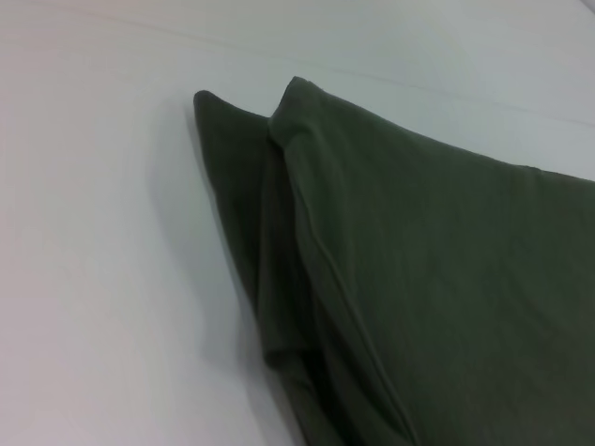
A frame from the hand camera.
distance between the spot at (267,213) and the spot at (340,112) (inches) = 3.5
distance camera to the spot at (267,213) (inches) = 10.4
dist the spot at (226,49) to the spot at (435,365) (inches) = 9.2
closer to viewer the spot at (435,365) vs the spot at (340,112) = spot at (435,365)
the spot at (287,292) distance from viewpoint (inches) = 9.5
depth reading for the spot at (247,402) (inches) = 8.1
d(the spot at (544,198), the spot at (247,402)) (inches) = 11.4
